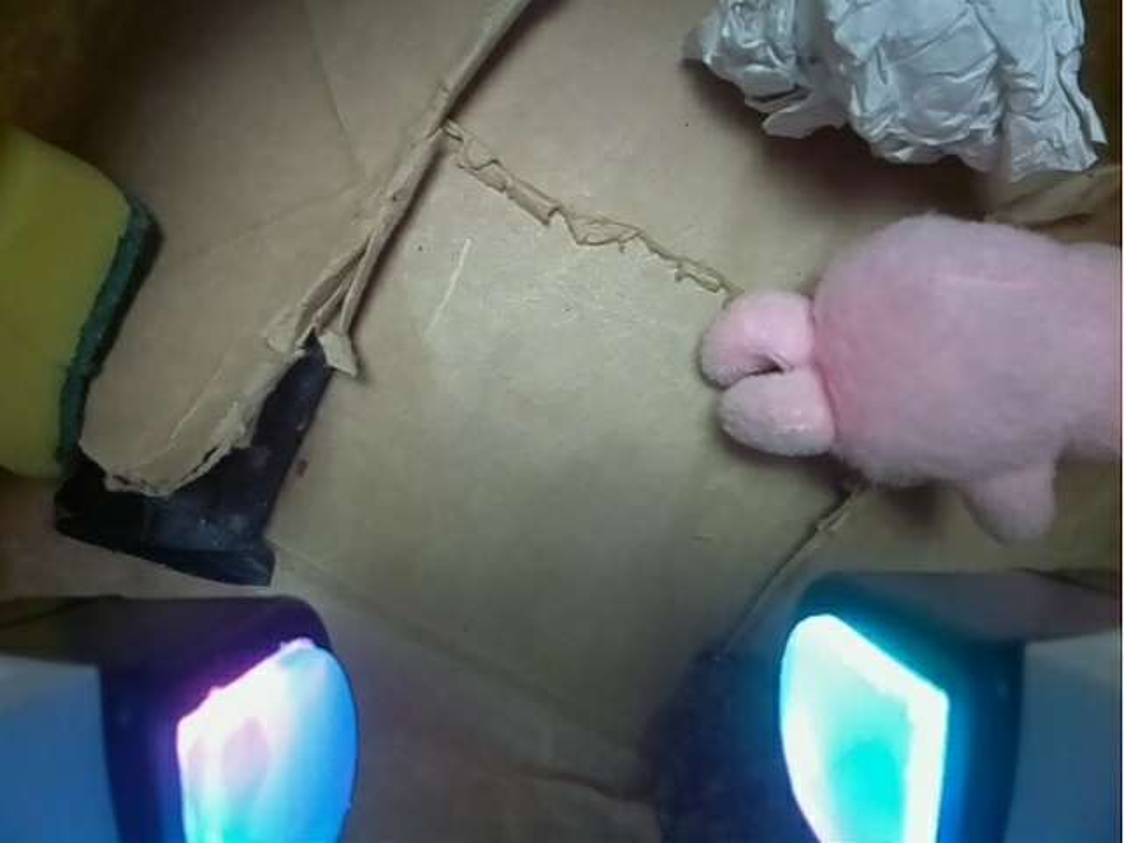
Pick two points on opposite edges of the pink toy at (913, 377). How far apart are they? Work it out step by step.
True size ≈ 4.1 cm
Opposite edges: (894, 485), (943, 217)
Apparent size = sqrt((943 - 894)^2 + (485 - 217)^2) = 272 px
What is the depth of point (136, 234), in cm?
11.6
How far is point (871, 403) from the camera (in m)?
0.084
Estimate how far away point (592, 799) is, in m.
0.126
